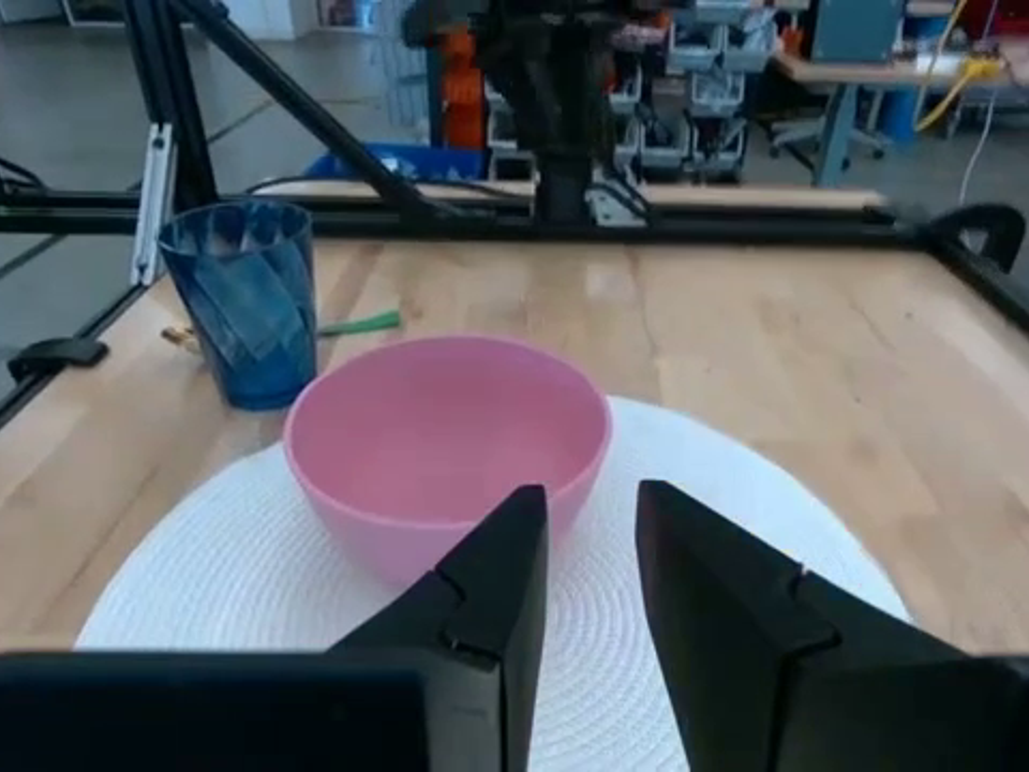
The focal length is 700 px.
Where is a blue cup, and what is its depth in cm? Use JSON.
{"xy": [241, 301], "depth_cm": 40.8}
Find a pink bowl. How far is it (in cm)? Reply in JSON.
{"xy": [449, 419], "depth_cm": 39.4}
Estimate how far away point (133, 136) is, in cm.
342.2
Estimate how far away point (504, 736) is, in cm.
6.0
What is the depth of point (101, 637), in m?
0.300
